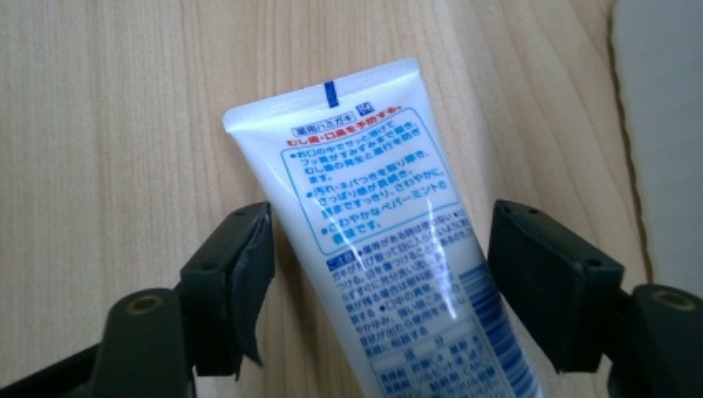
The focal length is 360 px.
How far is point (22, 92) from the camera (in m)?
0.104
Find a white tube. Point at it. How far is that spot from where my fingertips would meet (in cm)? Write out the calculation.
Where the fingertips would meet: at (379, 219), depth: about 11.2 cm
White tube: at (373, 216), depth: about 9.2 cm
Ahead = object depth - fingertip depth = 9.2 - 11.2 = -2.0 cm
Right of the fingertips: about -0.3 cm
Down from the fingertips: about -0.2 cm
Total distance = sqrt(ahead^2 + right^2 + down^2) = sqrt((-2.0)^2 + (-0.3)^2 + (-0.2)^2) = 2.0 cm
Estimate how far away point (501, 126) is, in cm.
12.4
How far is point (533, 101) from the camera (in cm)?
12.7
